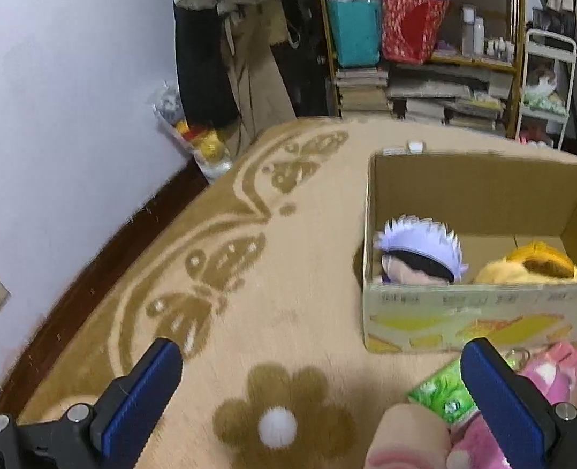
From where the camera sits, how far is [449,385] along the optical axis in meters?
0.21

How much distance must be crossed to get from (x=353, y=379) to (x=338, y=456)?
0.229 ft

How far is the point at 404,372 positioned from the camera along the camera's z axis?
252 millimetres

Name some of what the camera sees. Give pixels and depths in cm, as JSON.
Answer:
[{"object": "white-haired doll", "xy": [418, 252], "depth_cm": 26.9}, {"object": "green tissue pack", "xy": [442, 392], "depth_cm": 20.6}, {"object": "yellow plush", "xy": [530, 266], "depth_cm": 21.9}, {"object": "tan blanket", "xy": [273, 282], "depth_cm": 35.6}, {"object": "open cardboard box", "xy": [498, 317], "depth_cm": 19.7}]

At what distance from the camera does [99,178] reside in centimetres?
102.9

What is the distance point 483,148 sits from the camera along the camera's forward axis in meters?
0.48

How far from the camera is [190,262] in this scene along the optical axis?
416 millimetres

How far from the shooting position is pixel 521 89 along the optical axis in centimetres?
84.2

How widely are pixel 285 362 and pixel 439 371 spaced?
13.5 centimetres

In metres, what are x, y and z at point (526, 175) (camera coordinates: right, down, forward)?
(0.231, -0.060, 0.258)

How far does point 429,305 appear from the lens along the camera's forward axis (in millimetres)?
197

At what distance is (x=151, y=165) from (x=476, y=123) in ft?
4.15

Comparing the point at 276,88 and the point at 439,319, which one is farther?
the point at 276,88

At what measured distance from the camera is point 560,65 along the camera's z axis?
818 mm

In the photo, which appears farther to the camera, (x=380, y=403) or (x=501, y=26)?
(x=501, y=26)

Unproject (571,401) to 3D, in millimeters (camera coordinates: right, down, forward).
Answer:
(245, 147, 181)

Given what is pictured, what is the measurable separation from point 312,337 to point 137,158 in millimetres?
1110

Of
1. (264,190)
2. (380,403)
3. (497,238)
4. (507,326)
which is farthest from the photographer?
(264,190)
